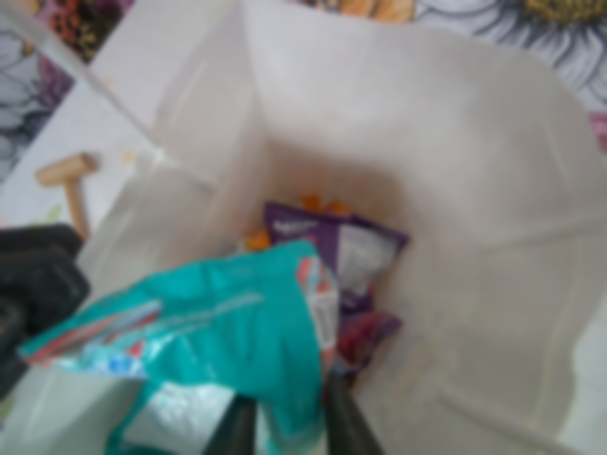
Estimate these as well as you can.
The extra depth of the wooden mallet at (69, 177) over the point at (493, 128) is 24 cm.
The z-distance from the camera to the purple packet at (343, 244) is 21 cm.
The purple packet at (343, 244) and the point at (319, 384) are 14 cm apart.
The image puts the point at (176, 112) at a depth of 10 cm.
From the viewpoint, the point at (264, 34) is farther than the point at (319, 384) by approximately 3 cm.
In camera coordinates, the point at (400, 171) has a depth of 18 cm.
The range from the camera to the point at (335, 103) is 14 cm.
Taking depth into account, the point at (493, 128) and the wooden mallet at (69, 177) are 49 cm apart.
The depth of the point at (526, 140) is 11 cm.
